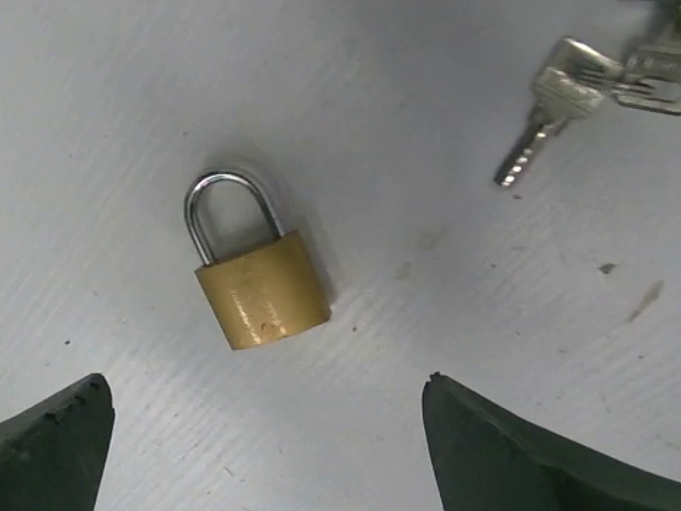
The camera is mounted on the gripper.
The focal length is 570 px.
Q: Pushing it toward the image centre, which direction does the thin key at column 673, row 64 go: right or left?
A: Left.
Q: To tow the thin key at column 673, row 64 further from the centre of the photo, which side of it should the rope be tied to, right or left?
A: Right.
